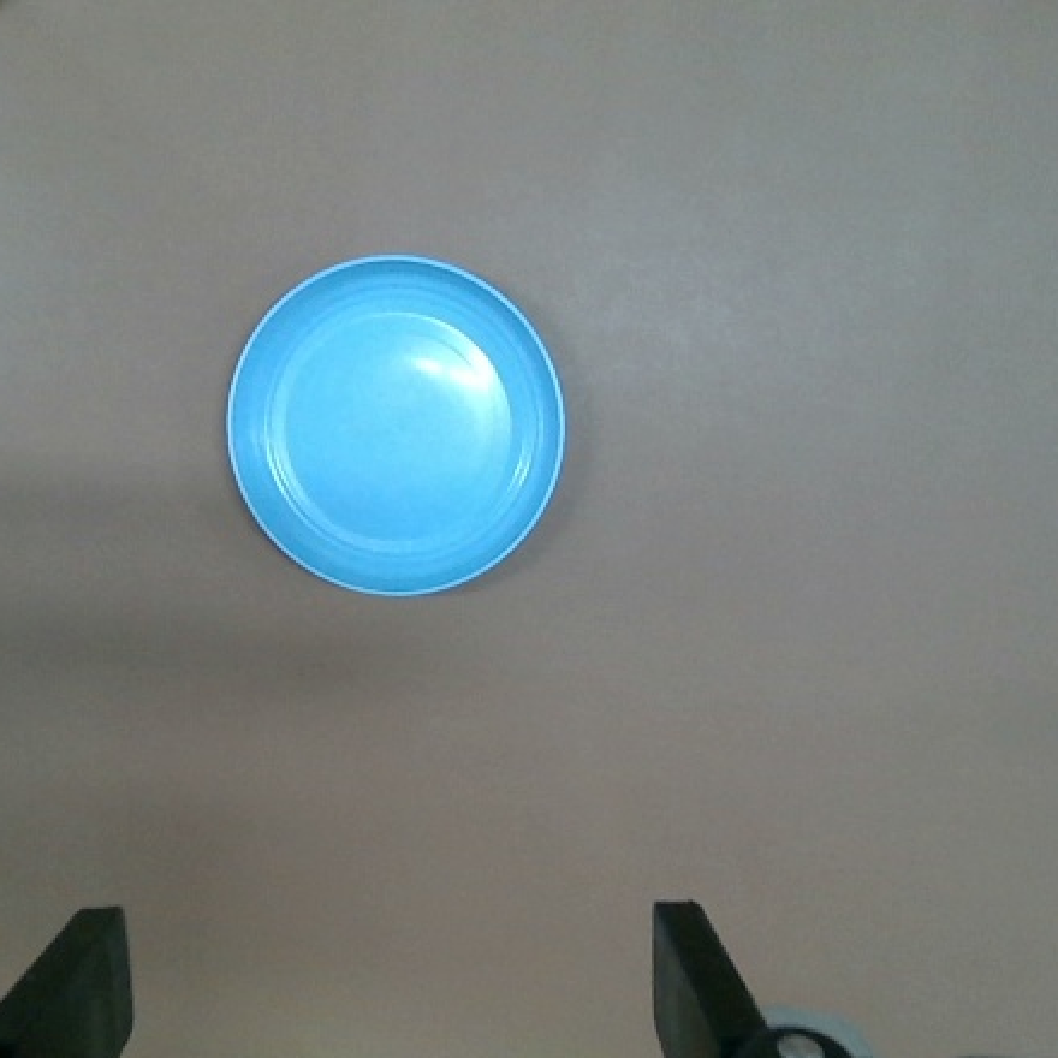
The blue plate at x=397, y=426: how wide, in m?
0.197 m
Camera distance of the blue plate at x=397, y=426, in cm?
56.1 cm
